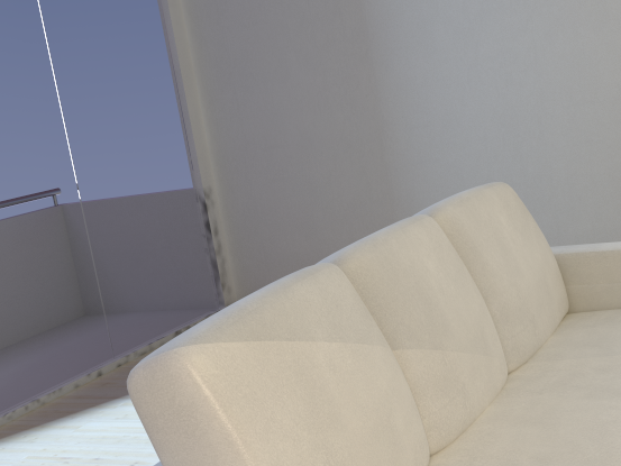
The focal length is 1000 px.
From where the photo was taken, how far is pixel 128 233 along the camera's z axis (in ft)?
17.7

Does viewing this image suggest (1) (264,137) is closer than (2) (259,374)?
No

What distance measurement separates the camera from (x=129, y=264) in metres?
5.38

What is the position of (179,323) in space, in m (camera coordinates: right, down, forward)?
(-0.75, 0.52, 5.70)

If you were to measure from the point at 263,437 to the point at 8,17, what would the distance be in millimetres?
3608

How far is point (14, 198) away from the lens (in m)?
4.70

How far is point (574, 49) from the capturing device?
490 centimetres

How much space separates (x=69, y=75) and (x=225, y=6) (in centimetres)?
113

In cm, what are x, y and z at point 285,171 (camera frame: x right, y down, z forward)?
(-14, -36, 582)

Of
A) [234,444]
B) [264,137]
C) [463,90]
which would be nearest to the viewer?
[234,444]

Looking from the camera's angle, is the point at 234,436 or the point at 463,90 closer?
the point at 234,436

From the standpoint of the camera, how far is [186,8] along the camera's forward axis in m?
5.91

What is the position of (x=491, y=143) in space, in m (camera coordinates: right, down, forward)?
(0.95, -0.47, 5.19)

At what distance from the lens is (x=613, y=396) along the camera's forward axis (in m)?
2.38

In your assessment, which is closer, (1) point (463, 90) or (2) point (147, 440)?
(2) point (147, 440)

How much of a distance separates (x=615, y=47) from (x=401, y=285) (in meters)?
2.95

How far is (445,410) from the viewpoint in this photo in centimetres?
228

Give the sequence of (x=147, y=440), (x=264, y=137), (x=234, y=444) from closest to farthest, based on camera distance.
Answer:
(x=234, y=444) → (x=147, y=440) → (x=264, y=137)

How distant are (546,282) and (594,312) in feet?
0.84

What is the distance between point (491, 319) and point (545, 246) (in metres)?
0.63

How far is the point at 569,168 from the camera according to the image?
5.02m

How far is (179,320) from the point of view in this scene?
5.70 m

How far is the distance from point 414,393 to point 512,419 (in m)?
0.28
